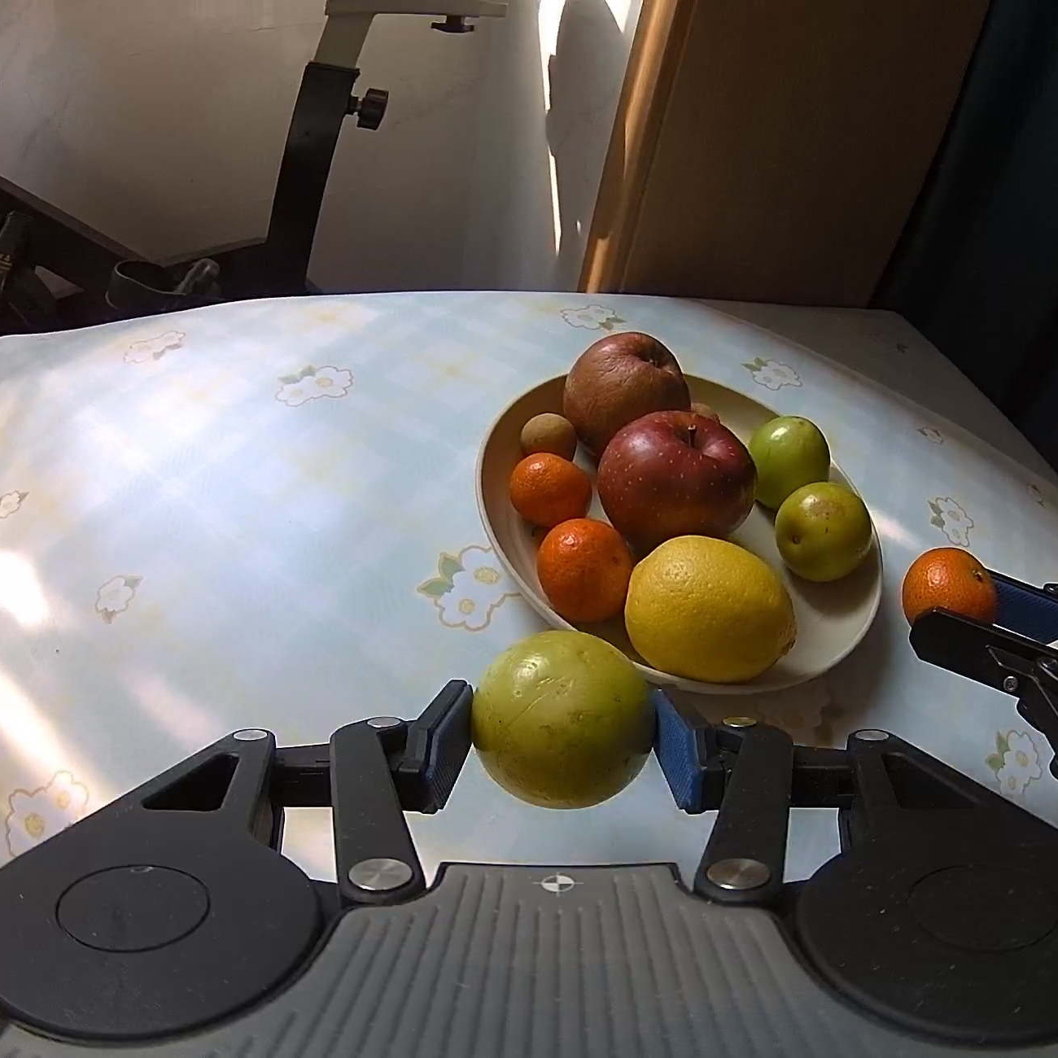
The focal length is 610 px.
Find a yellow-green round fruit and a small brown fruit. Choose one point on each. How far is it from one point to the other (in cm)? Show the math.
Yellow-green round fruit: at (561, 719), depth: about 11.6 cm
Small brown fruit: at (548, 433), depth: about 25.5 cm
Difference across the image: about 8.3 cm
Depth difference = 25.5 - 11.6 = 13.9 cm
Distance = sqrt(difference across the image^2 + depth difference^2) = sqrt(8.3^2 + 13.9^2) = 16.2 cm
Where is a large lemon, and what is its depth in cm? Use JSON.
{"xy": [709, 607], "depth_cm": 18.7}
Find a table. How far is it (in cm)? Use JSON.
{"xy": [244, 505], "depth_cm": 23.5}
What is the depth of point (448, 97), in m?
0.703
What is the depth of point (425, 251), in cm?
88.8
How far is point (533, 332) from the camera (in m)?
0.355
